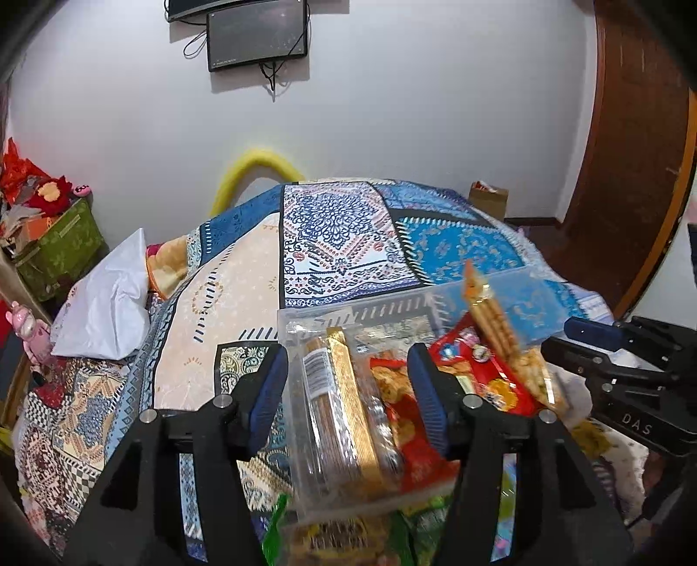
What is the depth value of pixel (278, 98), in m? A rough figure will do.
In camera coordinates, pixel (278, 98) has a depth of 0.90 m.
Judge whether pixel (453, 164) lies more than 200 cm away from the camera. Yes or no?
No
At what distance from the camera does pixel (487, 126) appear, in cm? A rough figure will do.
From the lens, pixel (487, 126) is about 113 cm away.
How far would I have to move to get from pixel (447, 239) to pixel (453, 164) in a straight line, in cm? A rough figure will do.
As the crow flies, pixel (447, 239) to pixel (453, 164) is 110 cm.
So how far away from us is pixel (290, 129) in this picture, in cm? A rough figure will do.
The camera is separated from pixel (290, 129) by 101 cm.
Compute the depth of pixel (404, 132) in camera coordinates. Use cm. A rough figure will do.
From the lens, pixel (404, 132) is about 111 cm away.
